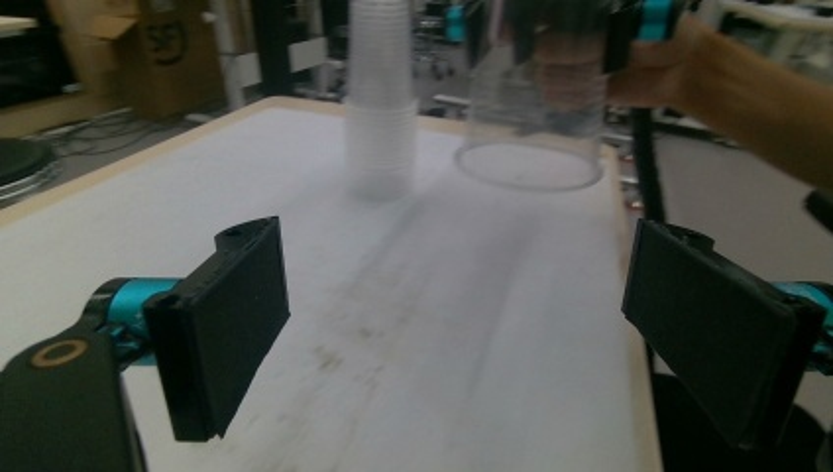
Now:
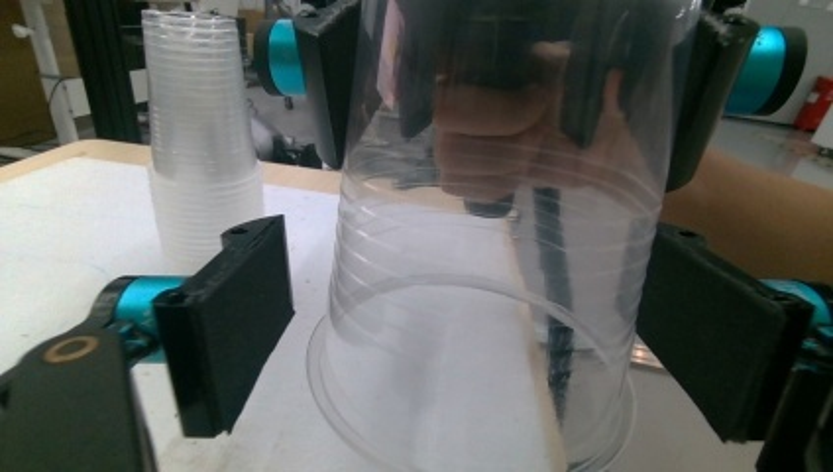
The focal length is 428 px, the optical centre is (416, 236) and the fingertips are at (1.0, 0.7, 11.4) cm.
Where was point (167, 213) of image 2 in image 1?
[354, 131]
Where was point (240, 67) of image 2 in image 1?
[409, 27]
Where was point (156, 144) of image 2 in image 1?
[351, 82]
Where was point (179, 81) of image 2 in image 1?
[369, 37]
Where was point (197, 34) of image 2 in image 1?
[383, 4]
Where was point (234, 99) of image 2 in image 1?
[403, 49]
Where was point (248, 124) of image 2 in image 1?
[409, 69]
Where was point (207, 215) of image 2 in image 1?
[379, 134]
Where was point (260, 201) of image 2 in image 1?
[414, 133]
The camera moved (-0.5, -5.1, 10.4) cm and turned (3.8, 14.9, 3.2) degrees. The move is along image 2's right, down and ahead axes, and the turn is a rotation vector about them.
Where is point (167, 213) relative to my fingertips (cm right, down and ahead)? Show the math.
Match in image 1: (354, 131)
Lens distortion: small
Without the rotation = (354, 131) rotated by (-3.8, -14.9, -3.2) degrees = (229, 161)
Disparity in x = 229 − 167 = 62 px
Pixels from centre = 229 − 416 = -187 px
Depth = (focal length × move right − pixels from centre × move ahead) / disparity = (428 × (-0.5) − (-187) × 10.4) / 62 = (-214 − (-1944.8)) / 62 = 1730.8 / 62 = 27.9 cm
Right of the camera ≈ -16.4 cm
Down from the camera ≈ -1.5 cm
From the fingertips = (right, down, depth) − fingertips = (-16.4, -1.5, 27.9) − (1.0, 0.7, 11.4) = (-17.4, -2.2, 16.5) cm
Would the fingertips close on that exact spot? no
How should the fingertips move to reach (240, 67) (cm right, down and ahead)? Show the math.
Match in image 1: (409, 27)
Lens distortion: small
Without the rotation = (409, 27) rotated by (-3.8, -14.9, -3.2) degrees = (285, 57)
Disparity in x = 285 − 240 = 45 px
Pixels from centre = 285 − 416 = -131 px
Depth = (focal length × move right − pixels from centre × move ahead) / disparity = (428 × (-0.5) − (-131) × 10.4) / 45 = (-214 − (-1362.4)) / 45 = 1148.4 / 45 = 25.5 cm
Right of the camera = (x − centre x) × depth / focal length = (240 − 416) × 25.5 / 428 = -10.5 cm
Down from the camera = (y − centre y) × depth / focal length = (67 − 236) × 25.5 / 428 = -10.1 cm
From the fingertips = (right, down, depth) − fingertips = (-10.5, -10.1, 25.5) − (1.0, 0.7, 11.4) = (-11.5, -10.8, 14.1) cm
Would the fingertips close on that exact spot? no
